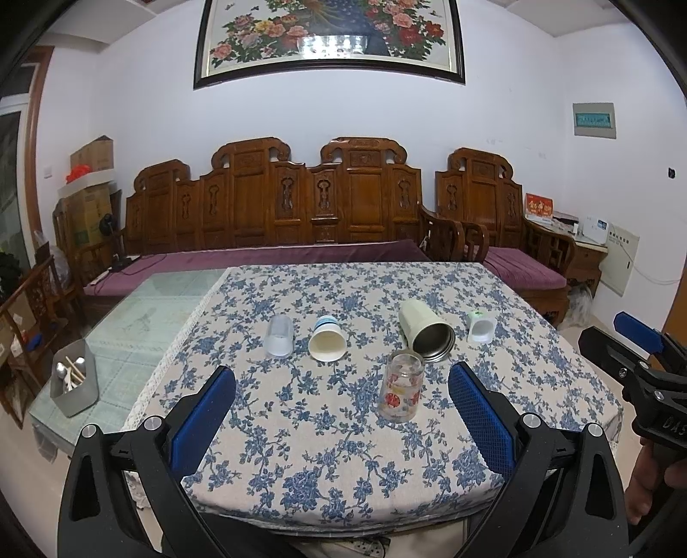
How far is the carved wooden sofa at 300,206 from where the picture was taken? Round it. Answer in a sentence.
The estimated depth of the carved wooden sofa at 300,206 from the camera is 151 cm.
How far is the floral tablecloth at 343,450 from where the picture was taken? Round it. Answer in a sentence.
The estimated depth of the floral tablecloth at 343,450 from the camera is 32 cm.
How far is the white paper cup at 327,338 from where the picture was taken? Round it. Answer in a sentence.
The estimated depth of the white paper cup at 327,338 from the camera is 49 cm.
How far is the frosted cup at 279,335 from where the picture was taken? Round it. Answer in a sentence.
The estimated depth of the frosted cup at 279,335 from the camera is 49 cm.
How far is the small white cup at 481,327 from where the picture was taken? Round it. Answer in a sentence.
The estimated depth of the small white cup at 481,327 from the camera is 53 cm.
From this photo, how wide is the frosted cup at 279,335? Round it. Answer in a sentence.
Width-wise, the frosted cup at 279,335 comes in at 6 cm.
